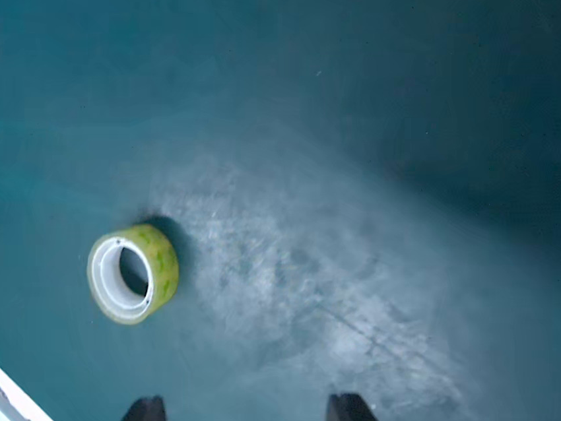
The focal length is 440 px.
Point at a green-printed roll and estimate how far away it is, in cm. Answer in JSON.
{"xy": [127, 305], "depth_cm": 20.9}
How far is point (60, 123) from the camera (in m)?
0.232
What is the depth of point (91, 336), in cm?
23.6
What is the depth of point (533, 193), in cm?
15.1
